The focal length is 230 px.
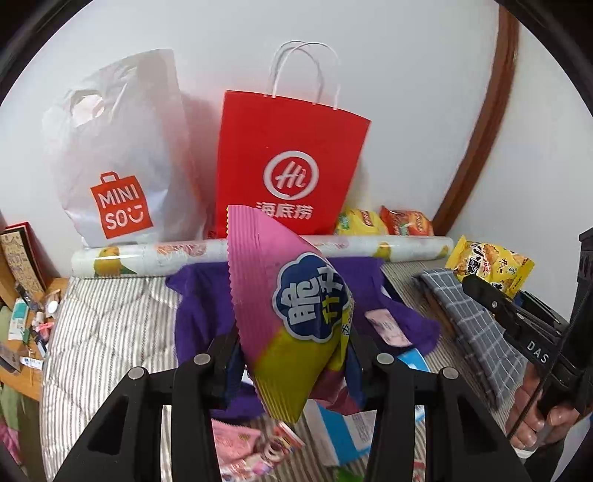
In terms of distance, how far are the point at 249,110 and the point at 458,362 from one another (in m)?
0.531

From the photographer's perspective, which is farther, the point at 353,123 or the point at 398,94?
the point at 398,94

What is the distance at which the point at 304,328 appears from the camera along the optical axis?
0.088 m

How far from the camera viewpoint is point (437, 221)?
663 mm

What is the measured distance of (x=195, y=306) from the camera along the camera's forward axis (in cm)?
26.2

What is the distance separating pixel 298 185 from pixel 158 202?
217 mm

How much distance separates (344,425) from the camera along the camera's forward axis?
0.554 feet

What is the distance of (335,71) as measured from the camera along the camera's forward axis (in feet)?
1.019

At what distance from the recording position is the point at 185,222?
333mm

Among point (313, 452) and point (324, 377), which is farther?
point (313, 452)

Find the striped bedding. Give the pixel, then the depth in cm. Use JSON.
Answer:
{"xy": [104, 333], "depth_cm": 22.6}

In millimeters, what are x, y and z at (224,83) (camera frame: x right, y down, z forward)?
(-115, -294, 287)

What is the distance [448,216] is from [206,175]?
0.730 meters

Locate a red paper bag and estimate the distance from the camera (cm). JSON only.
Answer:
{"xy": [289, 162], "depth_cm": 31.9}

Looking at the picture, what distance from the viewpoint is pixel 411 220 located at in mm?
561

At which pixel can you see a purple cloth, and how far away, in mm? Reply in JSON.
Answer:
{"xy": [199, 307], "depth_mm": 266}

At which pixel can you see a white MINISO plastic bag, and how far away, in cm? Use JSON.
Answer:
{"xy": [122, 155], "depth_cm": 20.4}

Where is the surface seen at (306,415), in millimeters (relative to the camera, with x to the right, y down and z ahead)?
(16, 178, 213)

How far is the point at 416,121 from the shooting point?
0.416 metres

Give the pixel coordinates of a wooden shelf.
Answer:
(33,314)

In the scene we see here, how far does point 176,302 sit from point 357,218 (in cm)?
40.4

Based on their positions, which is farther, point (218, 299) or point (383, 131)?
point (383, 131)

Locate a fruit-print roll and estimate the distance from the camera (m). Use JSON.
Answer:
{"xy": [148, 256], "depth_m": 0.289}
